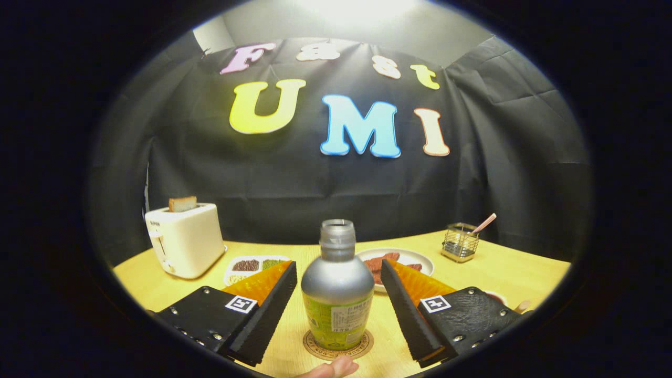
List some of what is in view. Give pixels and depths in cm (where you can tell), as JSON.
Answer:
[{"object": "round cork coaster", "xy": [315, 348]}, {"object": "wire holder", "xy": [459, 242]}, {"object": "white toaster", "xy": [183, 240]}, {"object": "yellow table", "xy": [488, 273]}, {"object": "silver bottle", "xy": [337, 293], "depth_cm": 10.1}, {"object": "white plate", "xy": [415, 258], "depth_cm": 38.5}]

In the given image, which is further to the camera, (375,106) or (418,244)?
(375,106)

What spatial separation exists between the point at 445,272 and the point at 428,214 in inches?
16.80

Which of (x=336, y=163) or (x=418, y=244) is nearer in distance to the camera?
(x=418, y=244)

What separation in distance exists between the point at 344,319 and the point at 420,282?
0.219ft

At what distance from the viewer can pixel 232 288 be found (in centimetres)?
8.1

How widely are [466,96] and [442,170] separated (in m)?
0.720

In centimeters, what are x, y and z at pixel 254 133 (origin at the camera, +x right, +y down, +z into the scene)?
(-31.7, -26.2, 53.8)

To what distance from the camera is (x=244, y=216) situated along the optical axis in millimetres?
541

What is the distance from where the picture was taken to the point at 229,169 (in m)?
0.524

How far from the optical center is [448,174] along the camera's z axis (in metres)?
0.720

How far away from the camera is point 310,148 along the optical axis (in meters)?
0.584

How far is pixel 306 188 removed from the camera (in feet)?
1.917

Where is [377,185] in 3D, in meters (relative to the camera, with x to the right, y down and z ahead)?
(0.137, -0.046, 0.637)

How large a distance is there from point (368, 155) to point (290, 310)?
60.0 cm

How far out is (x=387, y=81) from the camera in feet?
2.153

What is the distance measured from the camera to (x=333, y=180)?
60.3 centimetres

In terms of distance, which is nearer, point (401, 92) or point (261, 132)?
point (261, 132)
